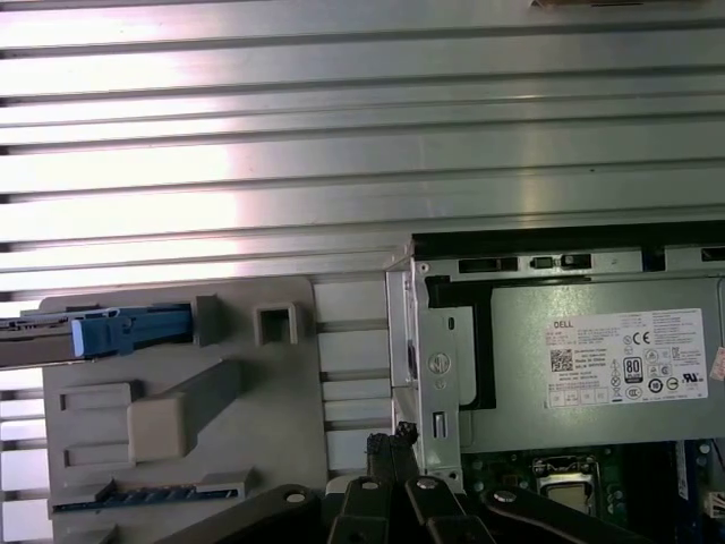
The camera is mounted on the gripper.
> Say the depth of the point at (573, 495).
About 34.0 centimeters from the camera.
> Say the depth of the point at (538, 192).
About 36.9 centimeters from the camera.
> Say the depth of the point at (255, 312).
About 31.7 centimeters from the camera.
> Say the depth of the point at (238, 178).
About 36.3 centimeters from the camera.
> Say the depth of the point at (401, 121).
About 36.8 centimeters from the camera.
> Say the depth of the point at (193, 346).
About 35.2 centimeters from the camera.
